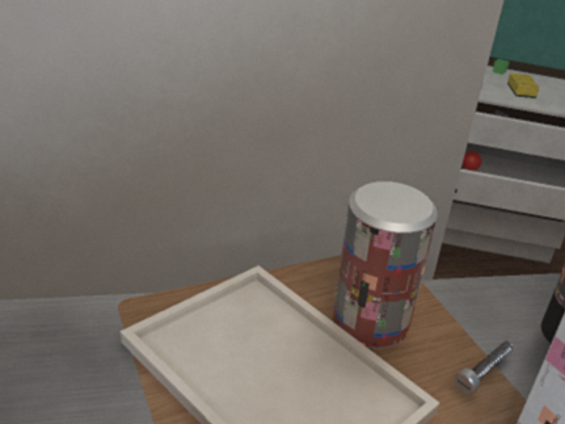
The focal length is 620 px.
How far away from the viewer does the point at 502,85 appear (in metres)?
1.821

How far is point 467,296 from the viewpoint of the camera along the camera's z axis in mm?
556

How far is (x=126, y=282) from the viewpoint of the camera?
0.930 meters

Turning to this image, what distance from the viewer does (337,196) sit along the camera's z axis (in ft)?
2.932

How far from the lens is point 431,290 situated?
56.0 cm

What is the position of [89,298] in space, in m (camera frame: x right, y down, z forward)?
(-0.155, 0.071, 0.530)

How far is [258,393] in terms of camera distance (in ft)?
1.466

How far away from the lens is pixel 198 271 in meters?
0.935

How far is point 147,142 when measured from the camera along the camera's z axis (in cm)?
81.4

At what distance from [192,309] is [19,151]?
403 millimetres

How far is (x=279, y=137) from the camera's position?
83.2 cm

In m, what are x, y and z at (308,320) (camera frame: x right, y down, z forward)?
(0.022, 0.090, 0.513)

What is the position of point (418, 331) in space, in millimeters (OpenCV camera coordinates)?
(115, 101, 513)
